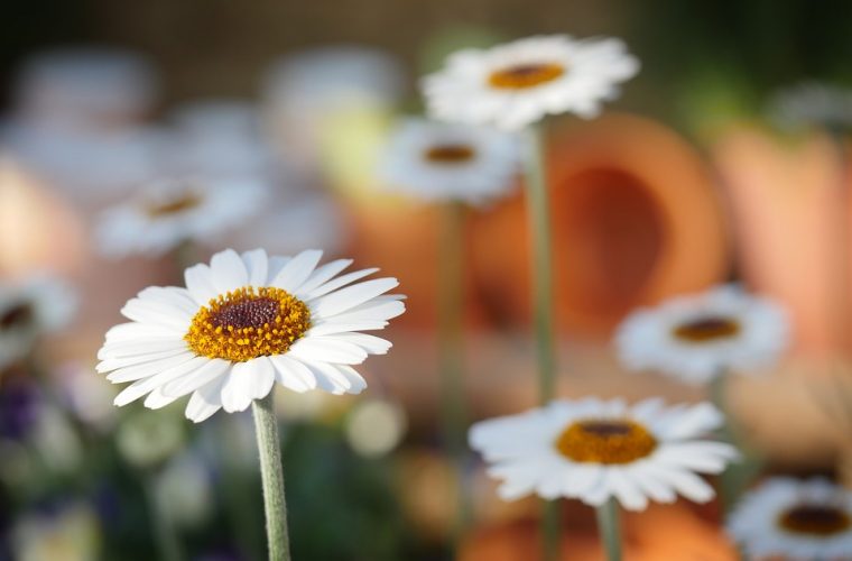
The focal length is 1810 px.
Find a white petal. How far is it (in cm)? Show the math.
Pixel: (158, 380)
Endpoints: (113, 402), (207, 358)
Size in pixels = √((207 − 113)² + (402 − 358)²) = 104 px
True size ≈ 1.7 cm
Distance = focal length × true size / size in pixels = 1810 × 1.7 / 104 = 29.6 cm
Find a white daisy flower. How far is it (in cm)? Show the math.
Pixel: (248, 332)
Endpoints: (100, 359), (403, 305)
Size in pixels = √((403 − 100)² + (359 − 305)²) = 308 px
True size ≈ 5.1 cm
Distance = focal length × true size / size in pixels = 1810 × 5.1 / 308 = 30.0 cm
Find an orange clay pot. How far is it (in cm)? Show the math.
Pixel: (609, 227)
Endpoints: (479, 287), (710, 177)
Size in pixels = √((710 − 479)² + (287 − 177)²) = 256 px
True size ≈ 11.4 cm
Distance = focal length × true size / size in pixels = 1810 × 11.4 / 256 = 80.6 cm
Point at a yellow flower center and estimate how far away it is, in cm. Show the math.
Pixel: (248, 324)
Endpoints: (184, 337), (309, 312)
Size in pixels = √((309 − 184)² + (337 − 312)²) = 127 px
True size ≈ 2.1 cm
Distance = focal length × true size / size in pixels = 1810 × 2.1 / 127 = 29.9 cm
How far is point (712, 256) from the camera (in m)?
0.749
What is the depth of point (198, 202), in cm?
48.8
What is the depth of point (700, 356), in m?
0.427
